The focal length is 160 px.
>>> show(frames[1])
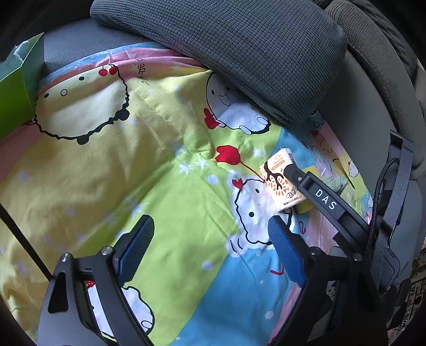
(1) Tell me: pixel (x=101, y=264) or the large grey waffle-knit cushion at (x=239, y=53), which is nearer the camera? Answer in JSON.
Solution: {"estimate": "pixel (x=101, y=264)"}
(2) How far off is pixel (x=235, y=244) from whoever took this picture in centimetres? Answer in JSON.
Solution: {"estimate_cm": 16.5}
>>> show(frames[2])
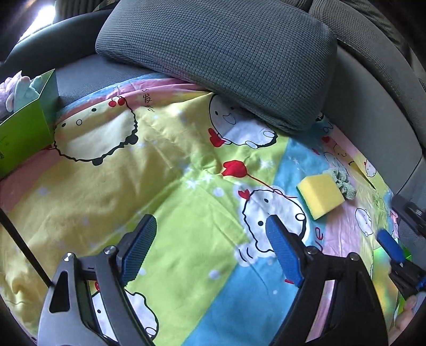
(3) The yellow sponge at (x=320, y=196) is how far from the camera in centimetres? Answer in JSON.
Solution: {"estimate_cm": 20.2}
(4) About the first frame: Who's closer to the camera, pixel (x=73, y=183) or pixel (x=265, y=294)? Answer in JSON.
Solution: {"estimate": "pixel (x=73, y=183)"}
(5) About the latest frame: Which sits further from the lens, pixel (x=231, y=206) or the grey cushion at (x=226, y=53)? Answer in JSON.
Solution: {"estimate": "grey cushion at (x=226, y=53)"}
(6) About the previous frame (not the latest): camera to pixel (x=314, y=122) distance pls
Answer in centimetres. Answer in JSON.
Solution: {"estimate_cm": 42.3}
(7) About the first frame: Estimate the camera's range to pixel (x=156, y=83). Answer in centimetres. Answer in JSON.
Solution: {"estimate_cm": 19.6}
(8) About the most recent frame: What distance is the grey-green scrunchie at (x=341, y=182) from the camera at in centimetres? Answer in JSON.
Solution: {"estimate_cm": 26.5}
